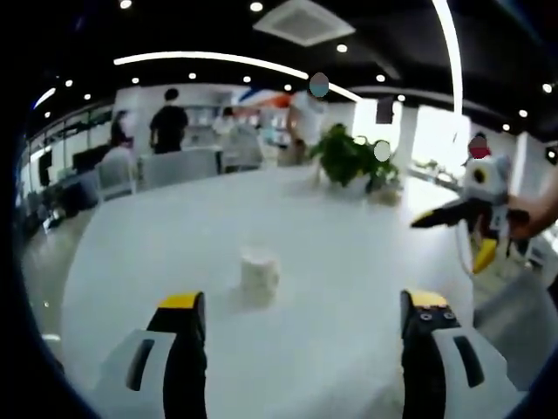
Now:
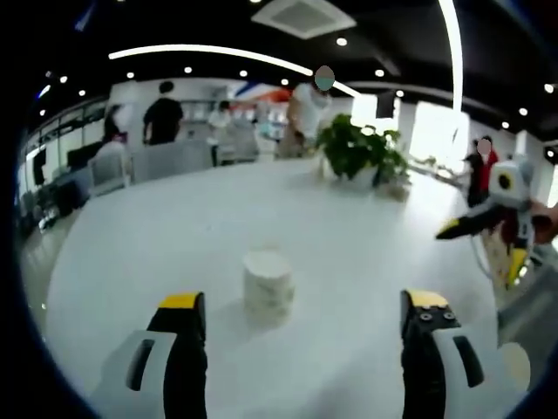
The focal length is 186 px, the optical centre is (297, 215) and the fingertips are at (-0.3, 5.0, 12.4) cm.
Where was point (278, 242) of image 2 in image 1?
[275, 244]
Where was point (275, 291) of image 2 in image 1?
[263, 277]
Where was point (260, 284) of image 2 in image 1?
[253, 272]
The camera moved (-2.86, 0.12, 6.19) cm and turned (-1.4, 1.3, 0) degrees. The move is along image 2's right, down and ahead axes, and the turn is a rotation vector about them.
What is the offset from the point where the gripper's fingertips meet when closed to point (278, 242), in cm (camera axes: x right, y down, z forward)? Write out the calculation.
Same point in image 1: (275, 244)
Lens distortion: small
With the camera's turn undone = (275, 244) rotated by (1.4, -1.3, 0) degrees = (271, 239)
Shift in x = 271 - 278 = -7 px, too small to triangulate
Estimated depth ≈ 37.5 cm
Right of the camera = (x - centre x) × depth / focal length = (278 - 297) × 37.5 / 186 = -3.8 cm
Down from the camera = (y - centre y) × depth / focal length = (242 - 215) × 37.5 / 186 = 5.4 cm
Offset = (right, down, depth) - fingertips = (-3.8, 5.4, 37.5) - (-0.3, 5.0, 12.4) = (-3.5, 0.4, 25.1) cm
Between the fingers? no
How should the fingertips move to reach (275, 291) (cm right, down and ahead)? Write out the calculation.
Same point in image 1: (263, 277)
Lens distortion: small
With the camera's turn undone = (263, 277) rotated by (1.4, -1.3, 0) degrees = (259, 272)
Shift in y = 272 - 291 = -19 px
Pixels from centre = 272 - 215 = 57 px
Depth = (focal length × move down - pixels from centre × move ahead) / shift = (186 × 0.12 - 57 × 6.19) / (-19) = (22.32 - 352.83) / (-19) = -330.51 / (-19) = 17.4 cm
Right of the camera ≈ -2.3 cm
Down from the camera ≈ 7.7 cm
Offset = (right, down, depth) - fingertips = (-2.3, 7.7, 17.4) - (-0.3, 5.0, 12.4) = (-2.0, 2.7, 5.0) cm
Between the fingers? no
